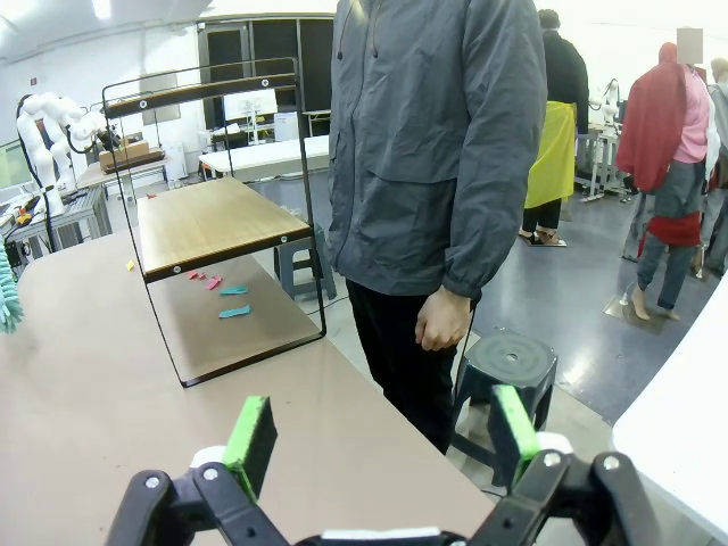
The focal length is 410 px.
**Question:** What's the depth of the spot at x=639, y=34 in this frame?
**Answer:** 4.063 m

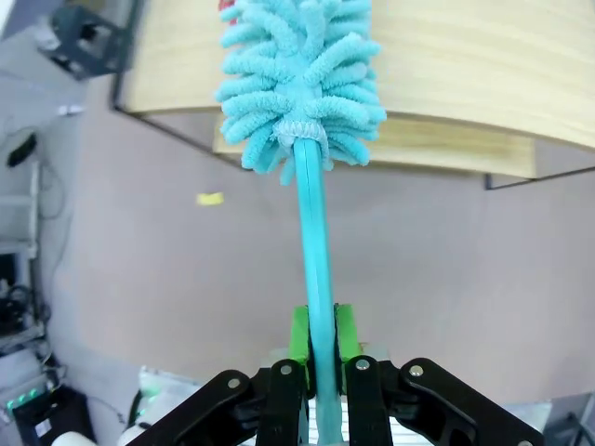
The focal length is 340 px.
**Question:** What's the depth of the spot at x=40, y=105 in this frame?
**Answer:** 1.619 m

